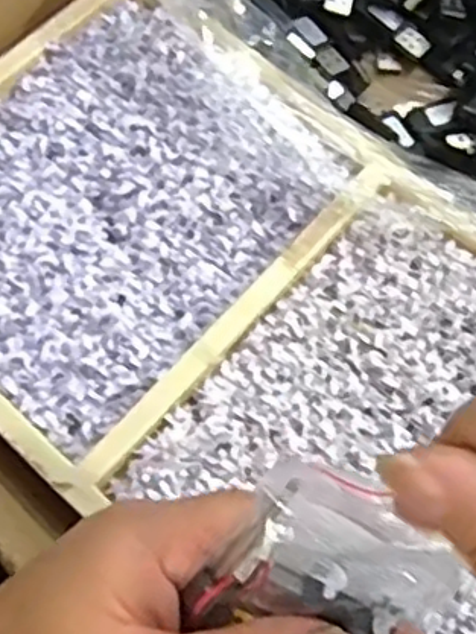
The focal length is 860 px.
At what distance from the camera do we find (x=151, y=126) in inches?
14.70

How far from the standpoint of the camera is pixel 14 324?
1.126 feet

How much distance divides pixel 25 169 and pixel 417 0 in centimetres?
20.6

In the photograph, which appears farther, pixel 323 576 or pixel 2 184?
pixel 2 184

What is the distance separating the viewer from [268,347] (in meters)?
0.356

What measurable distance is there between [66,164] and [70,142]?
0.42 inches

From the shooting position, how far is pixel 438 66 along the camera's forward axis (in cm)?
41.7

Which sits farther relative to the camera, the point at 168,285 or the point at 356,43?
the point at 356,43

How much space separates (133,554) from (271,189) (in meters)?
0.188

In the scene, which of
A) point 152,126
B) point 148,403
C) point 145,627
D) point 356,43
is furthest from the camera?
point 356,43

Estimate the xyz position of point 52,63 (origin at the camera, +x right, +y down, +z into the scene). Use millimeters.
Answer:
(-86, -117, 389)

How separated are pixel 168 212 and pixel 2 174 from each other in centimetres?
7.1

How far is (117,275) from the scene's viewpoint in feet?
1.188

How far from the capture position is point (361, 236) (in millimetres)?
372

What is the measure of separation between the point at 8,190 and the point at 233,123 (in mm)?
101

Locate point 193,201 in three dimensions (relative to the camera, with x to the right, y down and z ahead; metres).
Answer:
(-0.019, -0.051, 0.374)

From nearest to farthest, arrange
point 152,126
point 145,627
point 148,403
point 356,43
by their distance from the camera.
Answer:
point 145,627 → point 148,403 → point 152,126 → point 356,43

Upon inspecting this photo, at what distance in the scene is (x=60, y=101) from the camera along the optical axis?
0.372 meters

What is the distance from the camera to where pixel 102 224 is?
365 millimetres

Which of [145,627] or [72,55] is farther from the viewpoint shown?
[72,55]

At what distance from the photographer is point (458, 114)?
406 millimetres

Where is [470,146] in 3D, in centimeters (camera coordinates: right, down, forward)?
(11.0, -8.1, 40.1)
